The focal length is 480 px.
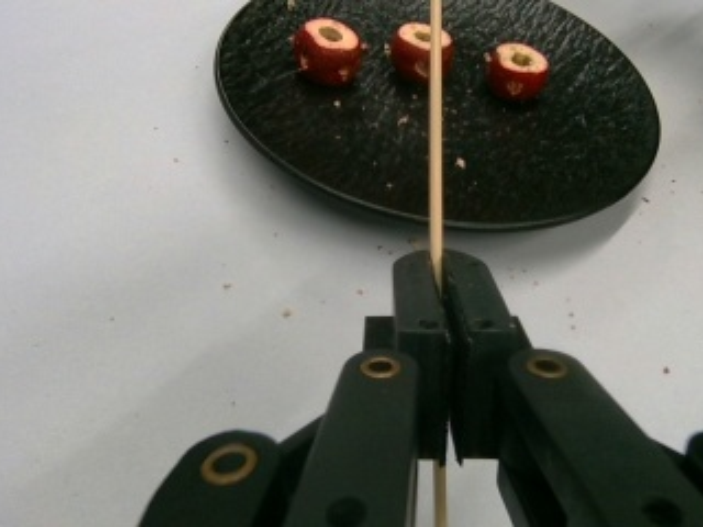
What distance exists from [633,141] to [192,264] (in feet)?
0.634

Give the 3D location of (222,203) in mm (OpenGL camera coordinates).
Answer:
(-51, 24, -194)

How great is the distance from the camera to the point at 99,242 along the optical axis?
0.591ft

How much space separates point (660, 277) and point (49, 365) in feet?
0.727

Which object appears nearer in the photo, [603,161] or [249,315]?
[249,315]

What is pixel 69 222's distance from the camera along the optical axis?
185 mm

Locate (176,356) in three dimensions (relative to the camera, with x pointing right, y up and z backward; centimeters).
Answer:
(-5.5, -3.0, -15.6)

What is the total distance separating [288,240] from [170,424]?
0.249ft

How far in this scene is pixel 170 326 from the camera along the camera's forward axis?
16.2 cm

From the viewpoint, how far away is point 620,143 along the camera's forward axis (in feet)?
0.673

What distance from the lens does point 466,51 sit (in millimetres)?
257

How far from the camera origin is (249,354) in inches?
6.18

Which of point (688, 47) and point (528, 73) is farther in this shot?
point (688, 47)

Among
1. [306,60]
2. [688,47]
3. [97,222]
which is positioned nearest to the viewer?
[97,222]

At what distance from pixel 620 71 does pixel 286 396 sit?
23.0 centimetres

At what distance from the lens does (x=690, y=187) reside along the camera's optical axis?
0.713 feet

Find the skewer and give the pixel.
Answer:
(433, 132)

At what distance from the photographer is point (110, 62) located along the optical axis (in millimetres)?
245

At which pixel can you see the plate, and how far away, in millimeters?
(383, 141), 206 millimeters
